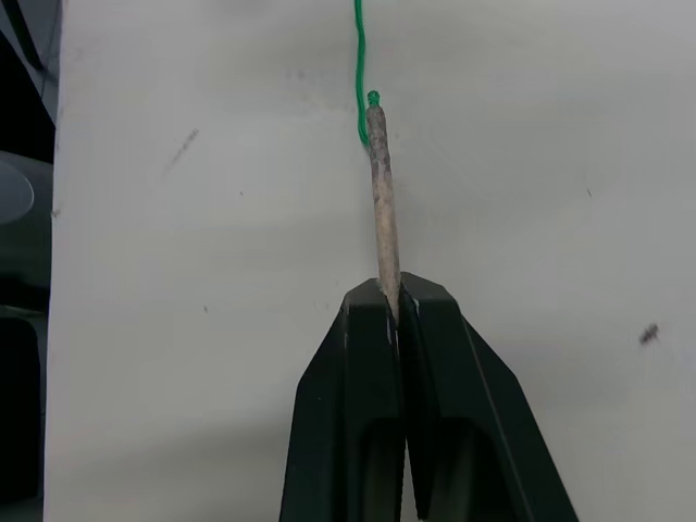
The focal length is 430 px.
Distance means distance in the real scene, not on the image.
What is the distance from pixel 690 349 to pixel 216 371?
13.2 centimetres

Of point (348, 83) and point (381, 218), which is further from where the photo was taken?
point (348, 83)

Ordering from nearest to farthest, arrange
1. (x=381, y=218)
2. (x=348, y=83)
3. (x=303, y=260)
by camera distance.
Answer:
(x=381, y=218)
(x=303, y=260)
(x=348, y=83)

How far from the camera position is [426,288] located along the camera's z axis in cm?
8.2

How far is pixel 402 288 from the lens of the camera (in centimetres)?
8.5

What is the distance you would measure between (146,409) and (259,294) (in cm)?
4.3

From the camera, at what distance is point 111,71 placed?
0.16 m

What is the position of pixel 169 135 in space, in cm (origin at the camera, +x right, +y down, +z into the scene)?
(-6.3, -4.3, 14.8)

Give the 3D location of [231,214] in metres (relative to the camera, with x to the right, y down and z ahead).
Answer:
(-0.037, -0.014, 0.135)

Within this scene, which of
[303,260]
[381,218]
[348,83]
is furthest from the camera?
[348,83]

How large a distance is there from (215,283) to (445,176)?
0.260ft

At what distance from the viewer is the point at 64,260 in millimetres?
131

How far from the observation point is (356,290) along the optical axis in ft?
0.29

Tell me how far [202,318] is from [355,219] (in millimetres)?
54

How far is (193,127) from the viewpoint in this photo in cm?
14.9

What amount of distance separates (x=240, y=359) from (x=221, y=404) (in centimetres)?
1.3

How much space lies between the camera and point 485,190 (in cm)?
13.6

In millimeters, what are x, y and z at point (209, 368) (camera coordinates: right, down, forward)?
(-38, 30, 117)

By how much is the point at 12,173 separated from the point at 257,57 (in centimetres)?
24.9

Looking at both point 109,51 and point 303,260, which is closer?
point 303,260

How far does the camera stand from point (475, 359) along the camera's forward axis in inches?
2.59

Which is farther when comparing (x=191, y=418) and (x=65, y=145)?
(x=65, y=145)

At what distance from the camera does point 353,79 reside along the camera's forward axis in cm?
15.4
